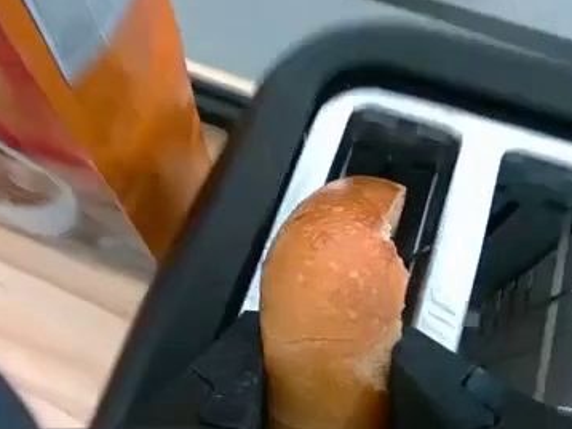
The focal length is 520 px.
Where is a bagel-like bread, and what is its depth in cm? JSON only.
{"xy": [334, 272], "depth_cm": 8.3}
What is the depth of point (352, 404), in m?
0.082
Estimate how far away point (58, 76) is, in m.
0.131
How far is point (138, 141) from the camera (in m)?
0.183
